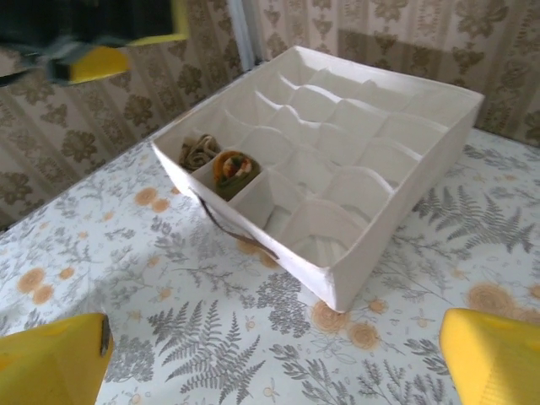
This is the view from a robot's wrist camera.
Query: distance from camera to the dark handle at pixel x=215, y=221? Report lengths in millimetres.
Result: 465 millimetres, roughly.
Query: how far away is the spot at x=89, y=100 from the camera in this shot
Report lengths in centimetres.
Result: Close to 63.7 centimetres.
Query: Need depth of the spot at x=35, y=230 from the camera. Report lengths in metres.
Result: Estimated at 0.547 metres.
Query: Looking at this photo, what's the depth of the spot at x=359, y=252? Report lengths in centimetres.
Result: Depth: 31.4 centimetres.
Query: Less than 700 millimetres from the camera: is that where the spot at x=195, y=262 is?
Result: yes
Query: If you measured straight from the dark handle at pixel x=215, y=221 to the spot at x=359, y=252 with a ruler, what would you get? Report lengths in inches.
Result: My estimate is 8.8 inches.
